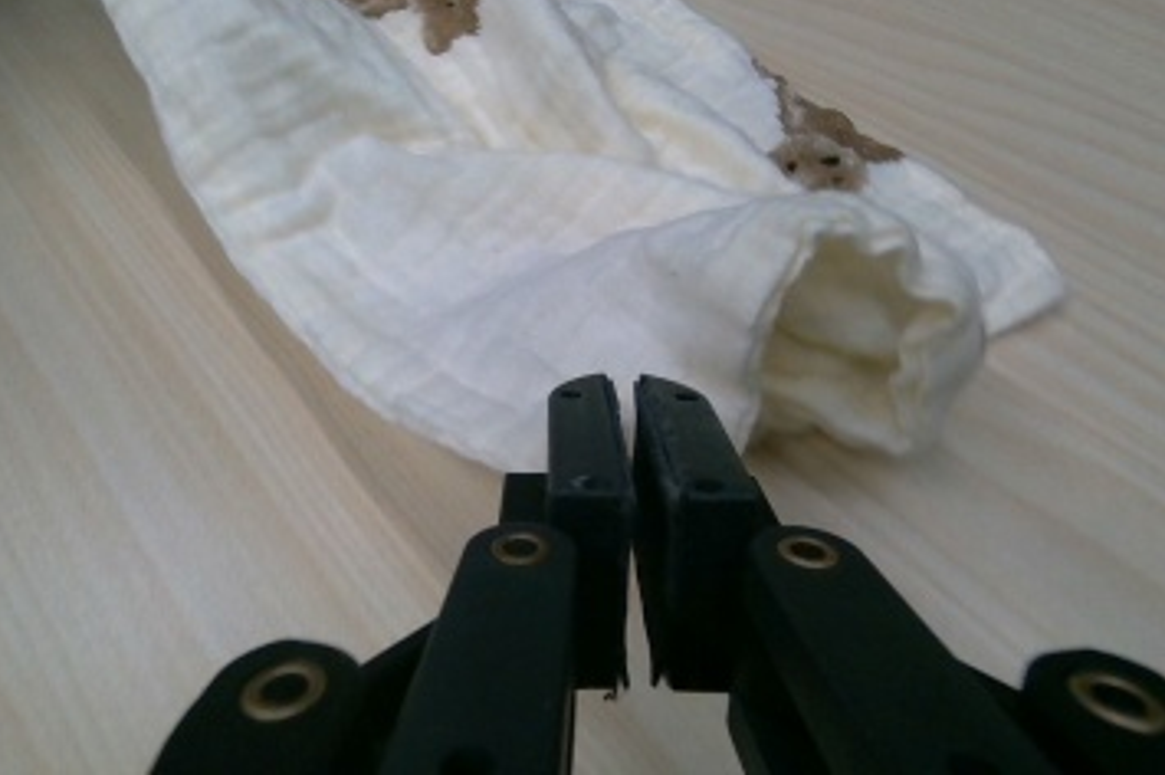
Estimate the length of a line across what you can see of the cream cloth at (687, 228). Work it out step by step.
Real span ≈ 20.6 cm
Endpoints: (214, 228), (1018, 228)
Span in the image = 1018 - 214 = 804 px
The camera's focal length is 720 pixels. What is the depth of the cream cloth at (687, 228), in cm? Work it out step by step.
Depth = focal length * real span / span in the image = 720 * 20.6 / 804 = 18.4 cm
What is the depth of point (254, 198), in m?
0.18
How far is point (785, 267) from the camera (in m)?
0.11
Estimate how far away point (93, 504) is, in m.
0.16
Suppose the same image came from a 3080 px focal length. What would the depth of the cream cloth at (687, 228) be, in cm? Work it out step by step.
Depth = focal length * real span / span in the image = 3080 * 20.6 / 804 = 78.9 cm
